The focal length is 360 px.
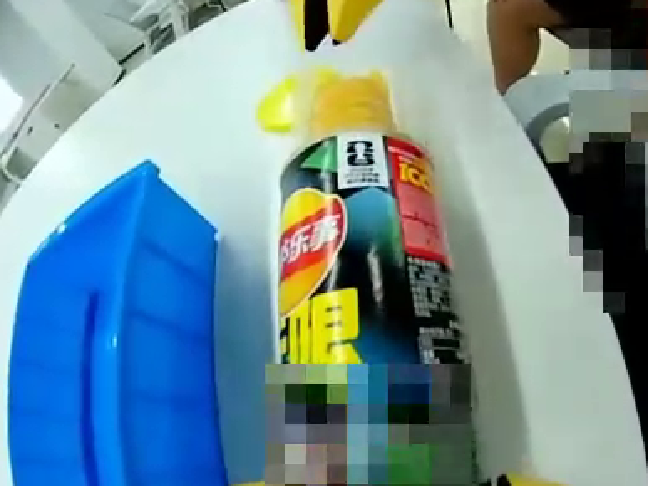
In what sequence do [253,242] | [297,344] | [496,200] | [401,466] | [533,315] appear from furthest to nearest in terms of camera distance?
[253,242], [496,200], [533,315], [297,344], [401,466]

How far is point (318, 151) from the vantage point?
0.127m

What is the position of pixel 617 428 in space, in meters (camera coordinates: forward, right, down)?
(0.092, 0.119, 0.072)

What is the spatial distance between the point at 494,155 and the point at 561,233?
0.059 m

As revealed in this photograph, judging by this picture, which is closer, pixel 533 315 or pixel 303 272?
pixel 303 272

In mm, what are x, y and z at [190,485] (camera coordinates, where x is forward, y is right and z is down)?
(119, -64, 98)

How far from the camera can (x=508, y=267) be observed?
0.145m

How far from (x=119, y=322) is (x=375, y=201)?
10.5cm

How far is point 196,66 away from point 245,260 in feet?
1.113

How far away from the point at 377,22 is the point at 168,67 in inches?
13.16

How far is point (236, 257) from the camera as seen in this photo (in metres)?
0.208

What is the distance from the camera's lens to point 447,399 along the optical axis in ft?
0.259

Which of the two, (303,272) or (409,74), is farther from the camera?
(409,74)

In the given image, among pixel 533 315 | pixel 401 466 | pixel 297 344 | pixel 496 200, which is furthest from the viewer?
pixel 496 200

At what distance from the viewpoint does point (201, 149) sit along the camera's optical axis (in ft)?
0.927

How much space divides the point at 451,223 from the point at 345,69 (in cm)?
17.2

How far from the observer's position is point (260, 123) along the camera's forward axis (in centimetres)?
25.9

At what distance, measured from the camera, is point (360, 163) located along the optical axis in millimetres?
117

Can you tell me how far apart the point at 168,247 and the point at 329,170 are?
0.314ft

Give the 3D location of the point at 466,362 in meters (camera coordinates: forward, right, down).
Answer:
(0.090, 0.040, 0.033)

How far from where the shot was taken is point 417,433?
72mm

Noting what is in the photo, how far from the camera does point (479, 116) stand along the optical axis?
194 mm
